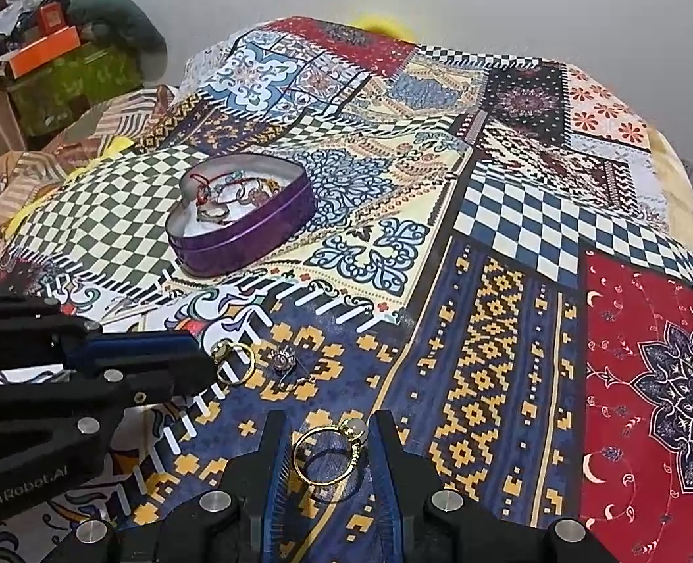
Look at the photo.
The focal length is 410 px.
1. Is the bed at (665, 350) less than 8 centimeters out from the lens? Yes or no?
no
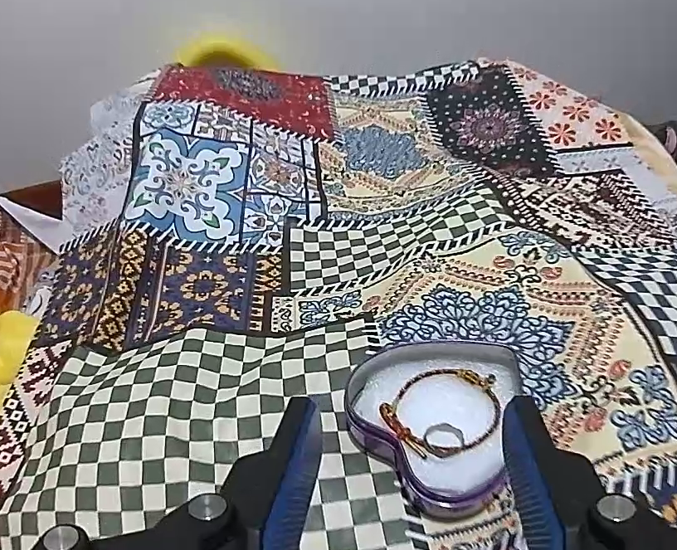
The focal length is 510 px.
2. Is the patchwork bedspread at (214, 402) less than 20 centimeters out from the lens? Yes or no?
no
